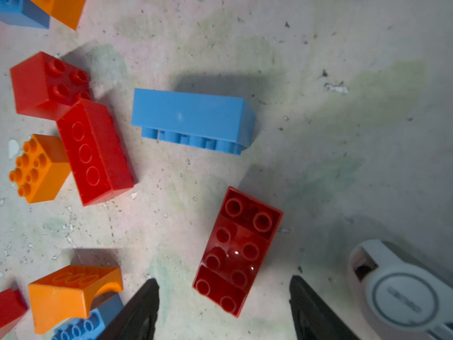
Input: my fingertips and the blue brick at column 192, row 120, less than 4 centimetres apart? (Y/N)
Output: N.
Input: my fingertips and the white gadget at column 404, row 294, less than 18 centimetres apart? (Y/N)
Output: Y.
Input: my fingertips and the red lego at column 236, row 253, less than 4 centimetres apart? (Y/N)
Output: Y.
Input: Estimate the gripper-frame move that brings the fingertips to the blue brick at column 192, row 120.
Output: 1.5 centimetres to the left / 6.8 centimetres up / 3.5 centimetres forward.
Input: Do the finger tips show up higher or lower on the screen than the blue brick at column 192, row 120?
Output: Lower.
